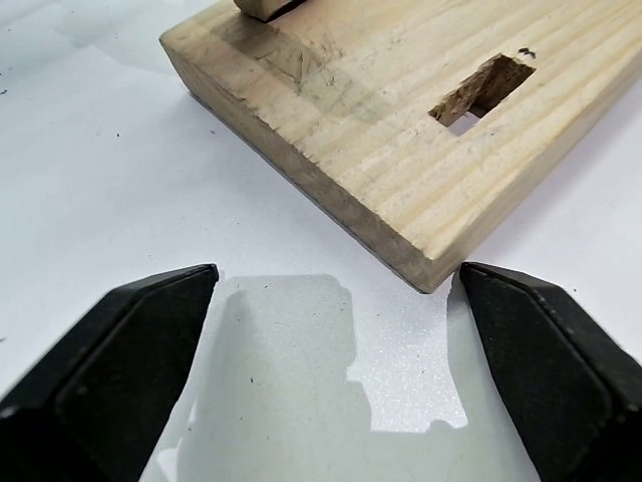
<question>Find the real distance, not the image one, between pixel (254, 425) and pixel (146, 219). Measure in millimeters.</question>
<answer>roughly 90 mm</answer>
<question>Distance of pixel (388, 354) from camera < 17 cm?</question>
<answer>yep</answer>
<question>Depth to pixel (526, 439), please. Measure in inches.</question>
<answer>That's 2.7 in.</answer>
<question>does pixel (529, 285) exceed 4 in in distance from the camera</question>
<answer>nope</answer>
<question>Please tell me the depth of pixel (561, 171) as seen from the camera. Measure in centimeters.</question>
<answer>Maybe 11.6 cm.</answer>
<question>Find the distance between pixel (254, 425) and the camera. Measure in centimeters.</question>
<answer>Roughly 9.0 cm from the viewpoint.</answer>
